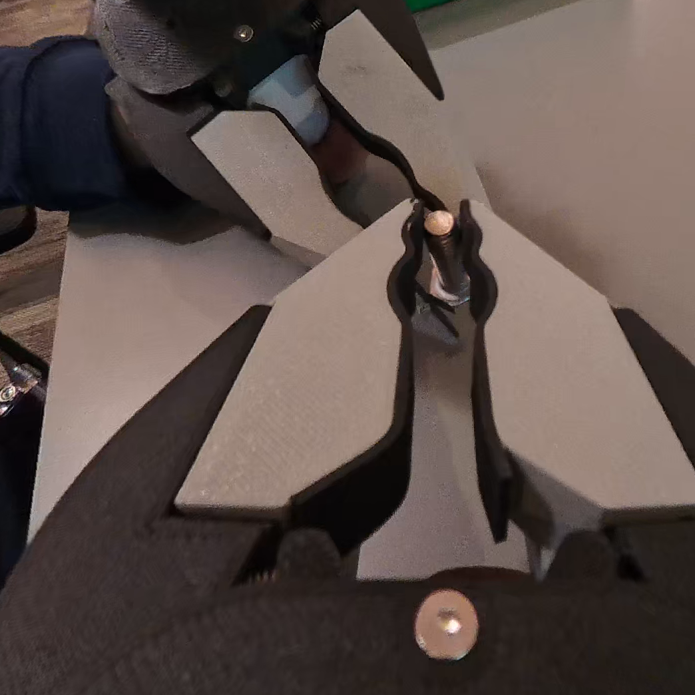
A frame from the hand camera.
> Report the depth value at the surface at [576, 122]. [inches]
Estimated at 10.0 in.
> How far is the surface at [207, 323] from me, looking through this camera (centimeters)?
The camera is 25.5 cm from the surface at [207, 323].
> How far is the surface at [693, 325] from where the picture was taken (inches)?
Somewhere near 7.4 in.
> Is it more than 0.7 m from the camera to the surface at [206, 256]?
No
